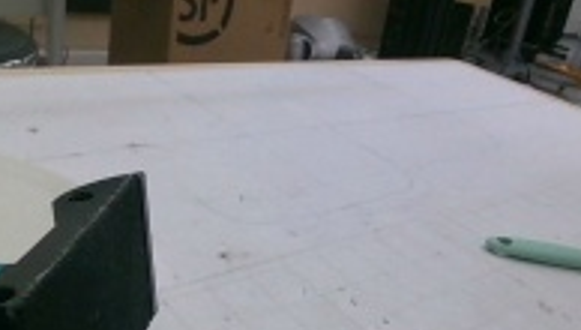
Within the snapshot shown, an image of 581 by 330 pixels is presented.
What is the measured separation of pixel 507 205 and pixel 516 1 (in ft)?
11.340

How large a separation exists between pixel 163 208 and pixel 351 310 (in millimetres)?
106

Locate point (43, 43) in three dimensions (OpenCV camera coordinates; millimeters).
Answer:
(-715, -352, 1946)

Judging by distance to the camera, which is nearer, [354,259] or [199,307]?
[199,307]

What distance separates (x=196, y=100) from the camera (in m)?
0.460

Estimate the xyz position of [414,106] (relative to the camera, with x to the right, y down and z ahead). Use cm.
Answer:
(10.6, -4.9, 54.9)

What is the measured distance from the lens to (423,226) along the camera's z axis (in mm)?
341

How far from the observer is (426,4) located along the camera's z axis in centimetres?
145.8

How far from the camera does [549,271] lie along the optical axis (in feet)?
1.044

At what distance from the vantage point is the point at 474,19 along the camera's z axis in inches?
132.41

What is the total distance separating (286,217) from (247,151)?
0.081m

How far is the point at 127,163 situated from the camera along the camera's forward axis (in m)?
0.351

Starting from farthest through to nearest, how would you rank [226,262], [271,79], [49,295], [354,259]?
[271,79] → [354,259] → [226,262] → [49,295]

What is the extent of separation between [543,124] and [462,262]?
0.309 meters

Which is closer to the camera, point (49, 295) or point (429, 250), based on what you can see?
point (49, 295)

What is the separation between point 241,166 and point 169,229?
85 millimetres

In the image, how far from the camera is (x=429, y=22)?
1.470m

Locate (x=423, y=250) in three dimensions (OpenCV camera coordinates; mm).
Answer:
(66, 42, 317)

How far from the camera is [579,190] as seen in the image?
1.422 feet

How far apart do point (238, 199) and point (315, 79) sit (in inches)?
9.90

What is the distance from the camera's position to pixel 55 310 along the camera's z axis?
2.90 inches

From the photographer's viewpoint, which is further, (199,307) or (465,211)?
(465,211)

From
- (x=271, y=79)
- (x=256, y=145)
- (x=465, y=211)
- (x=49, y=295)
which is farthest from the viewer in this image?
(x=271, y=79)
